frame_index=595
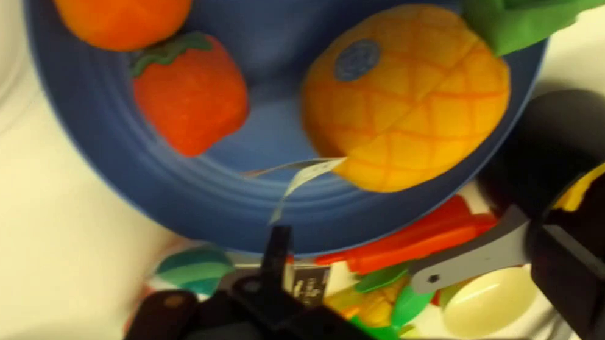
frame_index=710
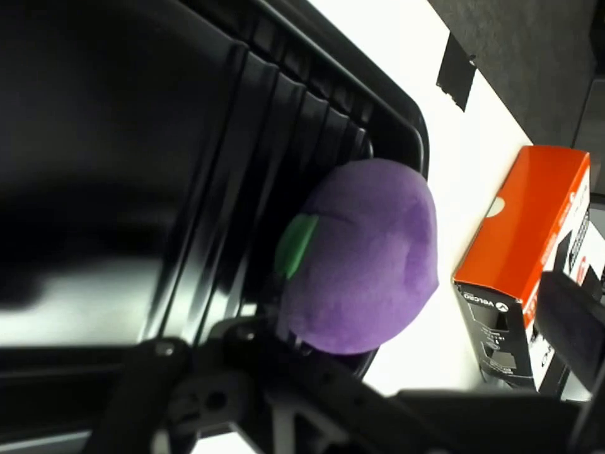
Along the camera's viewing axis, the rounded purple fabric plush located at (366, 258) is 17.2cm out.
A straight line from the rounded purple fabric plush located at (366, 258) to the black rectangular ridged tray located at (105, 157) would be 9.4cm long.
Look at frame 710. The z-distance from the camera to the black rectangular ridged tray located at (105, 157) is 14.2cm.
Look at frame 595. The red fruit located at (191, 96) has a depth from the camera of 20.3cm.
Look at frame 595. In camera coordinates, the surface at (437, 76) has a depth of 18.3cm.
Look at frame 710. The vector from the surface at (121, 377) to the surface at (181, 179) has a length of 7.9cm.
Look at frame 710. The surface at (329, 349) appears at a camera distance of 18.6cm.
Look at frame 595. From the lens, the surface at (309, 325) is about 9.2cm away.
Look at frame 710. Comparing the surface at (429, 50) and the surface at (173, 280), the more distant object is the surface at (429, 50).
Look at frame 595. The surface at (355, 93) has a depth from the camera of 19.1cm.
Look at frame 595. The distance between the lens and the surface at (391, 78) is 18.6cm.
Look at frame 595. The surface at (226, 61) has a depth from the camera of 21.3cm.
